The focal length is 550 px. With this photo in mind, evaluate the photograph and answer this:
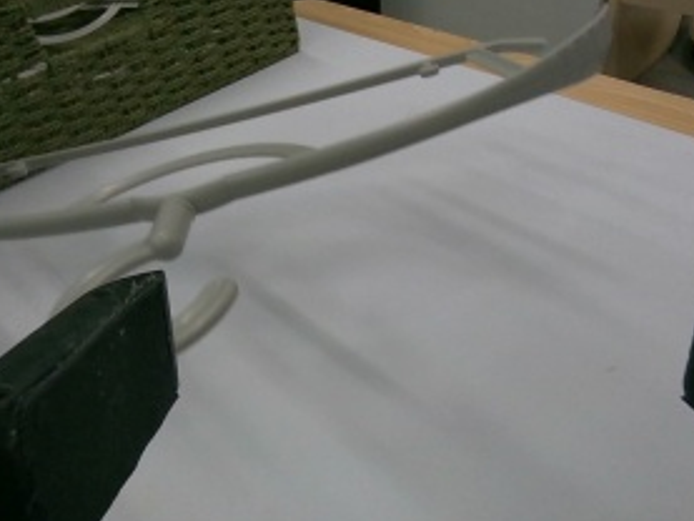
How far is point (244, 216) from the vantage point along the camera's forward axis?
1.192 feet

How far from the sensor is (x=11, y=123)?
1.317ft

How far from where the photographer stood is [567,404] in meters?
0.237

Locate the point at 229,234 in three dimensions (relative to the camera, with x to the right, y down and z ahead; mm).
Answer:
(-74, -17, 350)

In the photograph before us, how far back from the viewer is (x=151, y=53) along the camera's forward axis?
0.449 m

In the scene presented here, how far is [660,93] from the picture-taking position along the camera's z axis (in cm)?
45.3

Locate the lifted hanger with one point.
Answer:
[352, 154]

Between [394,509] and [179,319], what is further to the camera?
[179,319]

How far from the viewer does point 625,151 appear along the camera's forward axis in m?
0.369

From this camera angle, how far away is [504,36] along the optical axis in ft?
5.086

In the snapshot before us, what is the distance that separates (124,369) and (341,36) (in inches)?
21.84

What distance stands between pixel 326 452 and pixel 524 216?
18.8 centimetres

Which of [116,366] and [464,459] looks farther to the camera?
[464,459]

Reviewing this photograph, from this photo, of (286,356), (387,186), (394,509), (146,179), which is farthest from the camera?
(146,179)

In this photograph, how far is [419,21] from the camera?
68.18 inches

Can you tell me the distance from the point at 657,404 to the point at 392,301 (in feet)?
0.442

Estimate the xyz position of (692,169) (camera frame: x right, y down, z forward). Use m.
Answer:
(0.231, -0.061, 0.347)

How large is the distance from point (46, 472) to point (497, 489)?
0.190 meters
